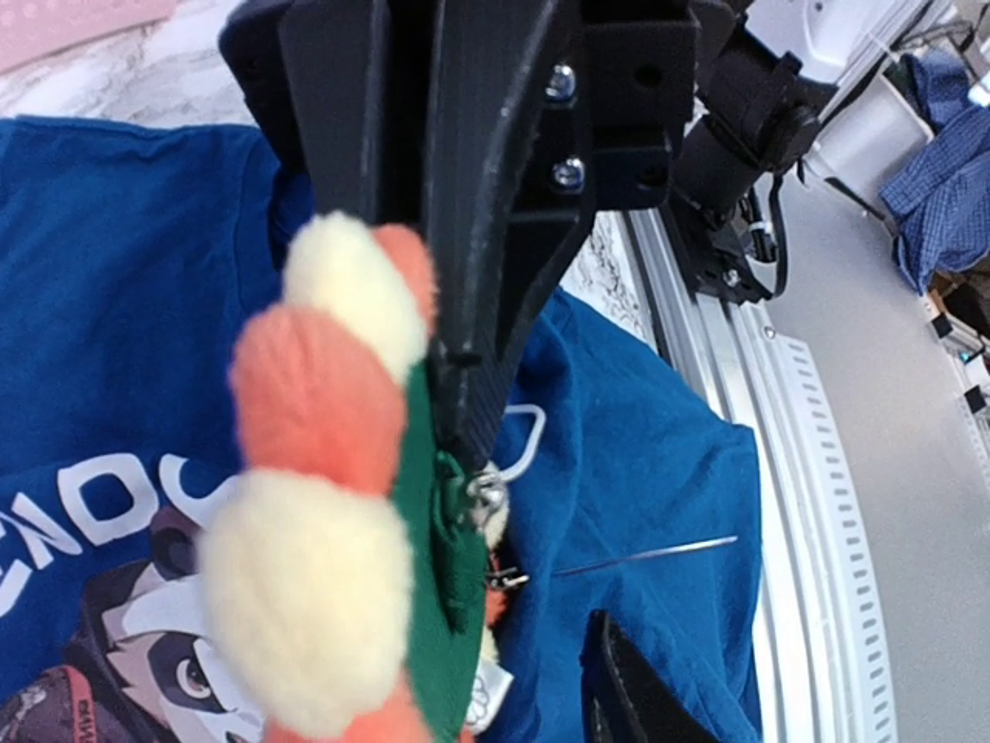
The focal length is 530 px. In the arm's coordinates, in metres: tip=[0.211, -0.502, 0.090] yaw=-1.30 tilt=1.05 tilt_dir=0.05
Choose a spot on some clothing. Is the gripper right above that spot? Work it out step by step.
Clothing: pixel (638, 471)
Going straight down, the gripper lands at: (403, 649)
Offset right in the picture ≈ 0.092 m
Offset up in the picture ≈ 0.073 m
Picture right, in the arm's axes = (cos(yaw), sin(yaw)) = (cos(-1.30), sin(-1.30)) = (0.267, -0.964)
Picture up, in the arm's axes = (-sin(yaw), cos(yaw)) = (0.964, 0.267)
Move = offset right × picture right + offset up × picture up = 0.092 × (0.267, -0.964) + 0.073 × (0.964, 0.267) = (0.095, -0.069) m
Goal = tip + move = (0.211, -0.502) + (0.095, -0.069) = (0.306, -0.571) m
Distance to move = √(0.095² + (-0.069)²) = 0.117 m
Lined up (within 0.02 m)? 0.117 ≥ 0.02, so no
